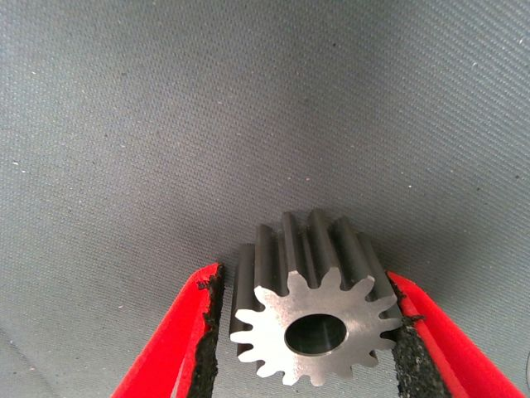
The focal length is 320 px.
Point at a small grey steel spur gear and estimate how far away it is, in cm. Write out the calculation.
Location: (313, 303)
Endpoints: (230, 338), (380, 265)
Size in pixels = √((380 - 230)² + (338 - 265)²) = 167 px
Actual size ≈ 3.9 cm
Distance from the camera = focal length · actual size / size in pixels = 320 · 3.9 / 167 = 7.5 cm
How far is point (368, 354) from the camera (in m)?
0.08
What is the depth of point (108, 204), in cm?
8.2
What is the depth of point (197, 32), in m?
0.06
